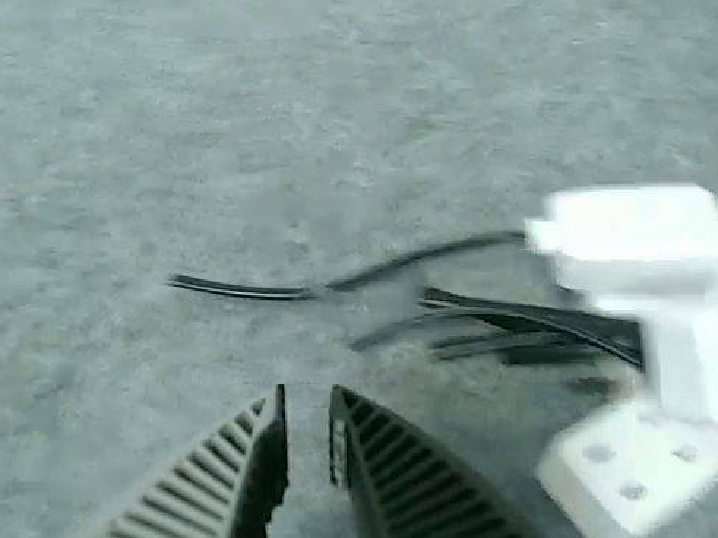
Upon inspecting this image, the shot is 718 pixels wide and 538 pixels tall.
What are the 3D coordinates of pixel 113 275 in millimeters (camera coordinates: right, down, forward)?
(-92, 3, 248)

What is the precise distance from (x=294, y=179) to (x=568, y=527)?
0.555 ft

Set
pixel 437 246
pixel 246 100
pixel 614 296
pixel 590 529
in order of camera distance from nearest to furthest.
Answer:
1. pixel 590 529
2. pixel 614 296
3. pixel 437 246
4. pixel 246 100

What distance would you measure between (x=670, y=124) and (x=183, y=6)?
0.846ft

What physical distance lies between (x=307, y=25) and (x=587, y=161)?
16.5cm

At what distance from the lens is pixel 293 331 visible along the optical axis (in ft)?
0.758

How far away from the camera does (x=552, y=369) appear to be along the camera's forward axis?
0.721 ft

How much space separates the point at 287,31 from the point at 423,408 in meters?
0.227

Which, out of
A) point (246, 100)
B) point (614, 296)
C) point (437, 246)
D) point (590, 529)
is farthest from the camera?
point (246, 100)

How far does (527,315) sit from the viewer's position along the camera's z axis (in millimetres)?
226

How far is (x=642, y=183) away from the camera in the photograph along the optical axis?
27.5 centimetres

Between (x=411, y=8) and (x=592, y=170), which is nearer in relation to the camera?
(x=592, y=170)

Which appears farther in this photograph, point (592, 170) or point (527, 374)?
point (592, 170)

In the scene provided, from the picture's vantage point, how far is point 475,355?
0.733 feet

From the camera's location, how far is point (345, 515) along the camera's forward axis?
0.621ft

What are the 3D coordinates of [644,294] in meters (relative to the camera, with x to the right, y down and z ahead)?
(0.093, 0.008, 0.216)

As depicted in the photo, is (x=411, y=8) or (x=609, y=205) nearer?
(x=609, y=205)

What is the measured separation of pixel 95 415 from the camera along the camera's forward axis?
0.211 meters

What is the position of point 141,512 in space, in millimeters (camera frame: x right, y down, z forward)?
(-30, 34, 90)

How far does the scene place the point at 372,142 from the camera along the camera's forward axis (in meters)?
0.294

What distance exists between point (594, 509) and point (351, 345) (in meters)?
0.091

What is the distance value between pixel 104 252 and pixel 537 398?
0.554 ft

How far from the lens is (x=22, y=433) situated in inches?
8.17
